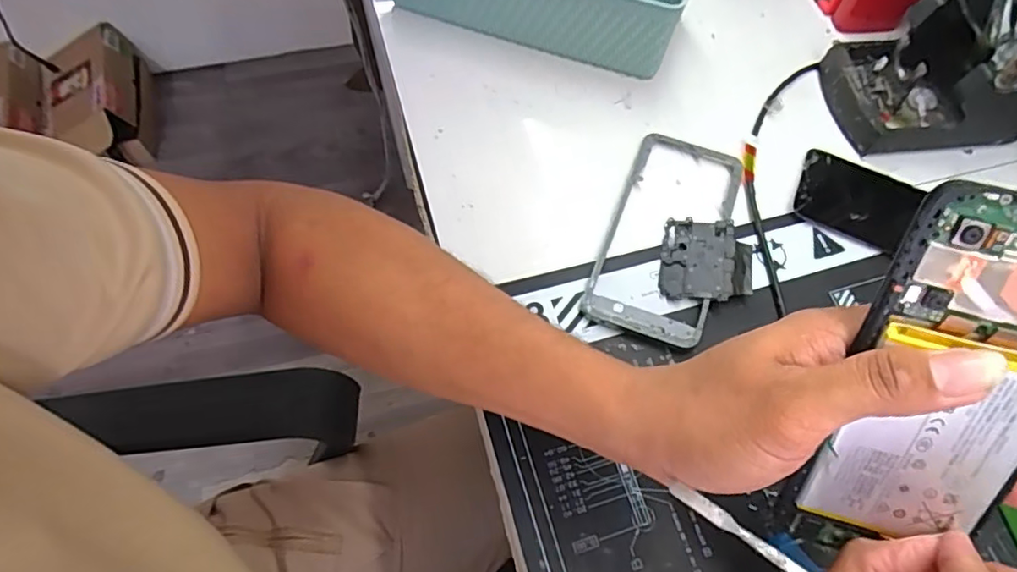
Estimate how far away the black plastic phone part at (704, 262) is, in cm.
38.4
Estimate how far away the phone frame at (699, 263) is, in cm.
39.8
